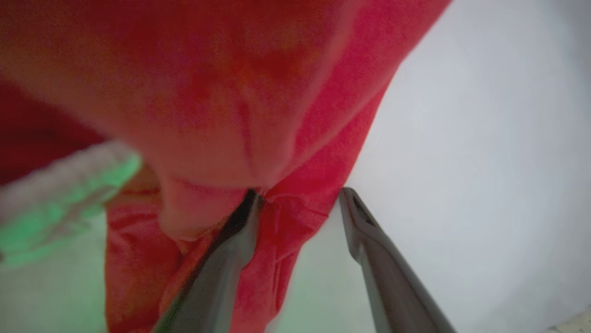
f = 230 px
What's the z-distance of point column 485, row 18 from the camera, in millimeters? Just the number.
91
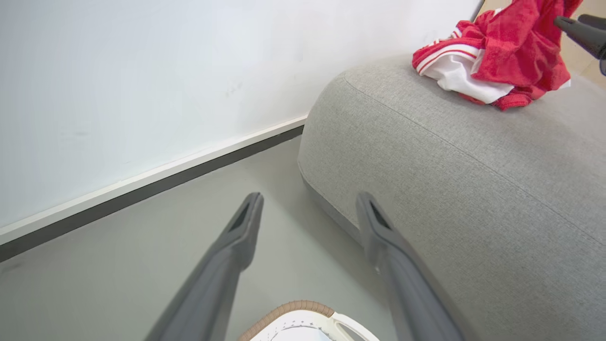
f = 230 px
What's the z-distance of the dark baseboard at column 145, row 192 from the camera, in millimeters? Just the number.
519
